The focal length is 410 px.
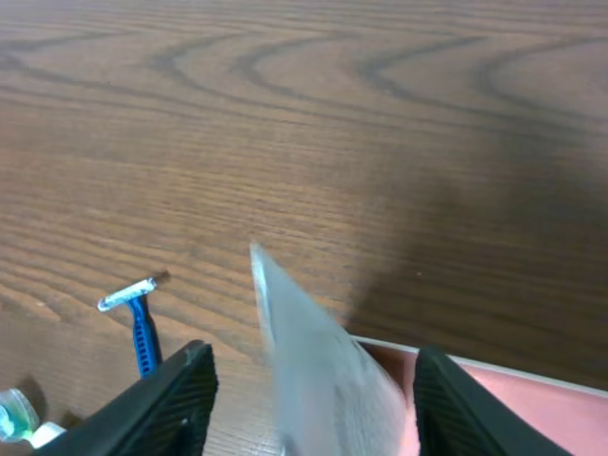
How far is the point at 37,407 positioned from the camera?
0.983 ft

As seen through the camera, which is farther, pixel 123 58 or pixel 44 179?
pixel 123 58

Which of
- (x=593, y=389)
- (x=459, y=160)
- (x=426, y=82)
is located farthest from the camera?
(x=426, y=82)

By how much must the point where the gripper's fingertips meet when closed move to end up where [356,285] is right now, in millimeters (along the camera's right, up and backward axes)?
(36, -5, -190)

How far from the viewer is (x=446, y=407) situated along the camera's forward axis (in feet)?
0.22

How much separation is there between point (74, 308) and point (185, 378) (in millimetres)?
291

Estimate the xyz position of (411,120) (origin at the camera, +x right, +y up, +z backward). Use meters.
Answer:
(0.084, 0.084, -0.320)

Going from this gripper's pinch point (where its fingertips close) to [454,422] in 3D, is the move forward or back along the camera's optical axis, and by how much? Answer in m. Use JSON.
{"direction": "back", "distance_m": 0.033}

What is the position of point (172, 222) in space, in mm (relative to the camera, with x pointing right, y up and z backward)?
(-105, 5, -331)

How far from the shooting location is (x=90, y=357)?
305mm

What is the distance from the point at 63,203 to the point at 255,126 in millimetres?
180

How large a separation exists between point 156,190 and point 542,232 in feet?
0.97

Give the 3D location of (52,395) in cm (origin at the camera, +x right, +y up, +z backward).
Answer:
(-18.4, -12.3, -30.1)

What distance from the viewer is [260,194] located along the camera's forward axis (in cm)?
32.4

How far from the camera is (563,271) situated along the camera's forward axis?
262 millimetres

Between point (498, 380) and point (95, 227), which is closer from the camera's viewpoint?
point (498, 380)

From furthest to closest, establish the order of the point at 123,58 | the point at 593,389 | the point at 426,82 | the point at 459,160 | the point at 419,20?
the point at 123,58 → the point at 419,20 → the point at 426,82 → the point at 459,160 → the point at 593,389

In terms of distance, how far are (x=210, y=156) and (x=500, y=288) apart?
0.24 m

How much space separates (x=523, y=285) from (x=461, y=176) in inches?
3.40

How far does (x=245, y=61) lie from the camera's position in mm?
373

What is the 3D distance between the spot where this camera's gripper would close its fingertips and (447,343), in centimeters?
19.3

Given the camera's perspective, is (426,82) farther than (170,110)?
No

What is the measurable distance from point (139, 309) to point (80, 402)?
3.01 inches

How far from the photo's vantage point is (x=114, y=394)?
0.958 feet

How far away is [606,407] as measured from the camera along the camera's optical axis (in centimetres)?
23.1

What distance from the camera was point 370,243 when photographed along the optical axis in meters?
0.29

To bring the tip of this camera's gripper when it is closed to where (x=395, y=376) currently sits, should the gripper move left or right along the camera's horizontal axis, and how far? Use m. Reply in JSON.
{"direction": "right", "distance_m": 0.057}
